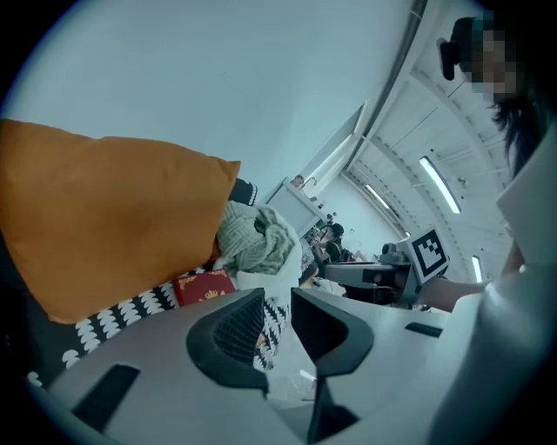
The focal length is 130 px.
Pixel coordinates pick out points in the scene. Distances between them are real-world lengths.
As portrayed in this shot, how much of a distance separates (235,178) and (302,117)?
63.3 centimetres

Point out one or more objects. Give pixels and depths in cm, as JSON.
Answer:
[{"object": "book", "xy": [203, 284], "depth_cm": 34.1}]

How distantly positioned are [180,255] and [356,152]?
13.750ft

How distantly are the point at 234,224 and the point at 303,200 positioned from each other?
0.79 metres

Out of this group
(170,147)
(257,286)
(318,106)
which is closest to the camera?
(170,147)

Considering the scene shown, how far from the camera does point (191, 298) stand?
290 mm

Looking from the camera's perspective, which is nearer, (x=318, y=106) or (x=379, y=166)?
(x=318, y=106)

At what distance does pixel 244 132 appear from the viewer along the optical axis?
46.5cm

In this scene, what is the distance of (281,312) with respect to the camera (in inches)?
20.78

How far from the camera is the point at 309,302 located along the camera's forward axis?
8.3 cm

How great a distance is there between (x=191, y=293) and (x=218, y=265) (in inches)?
7.03

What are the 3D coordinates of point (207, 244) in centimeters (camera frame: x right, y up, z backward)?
(-22.9, -6.8, -39.2)

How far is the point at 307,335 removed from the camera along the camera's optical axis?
8.1 centimetres

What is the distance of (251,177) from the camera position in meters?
0.76

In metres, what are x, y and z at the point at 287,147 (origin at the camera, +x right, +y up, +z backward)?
(0.059, 0.501, -0.789)

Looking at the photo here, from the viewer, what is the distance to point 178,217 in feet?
0.81

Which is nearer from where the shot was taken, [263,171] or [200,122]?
[200,122]

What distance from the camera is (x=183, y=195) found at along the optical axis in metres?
0.23
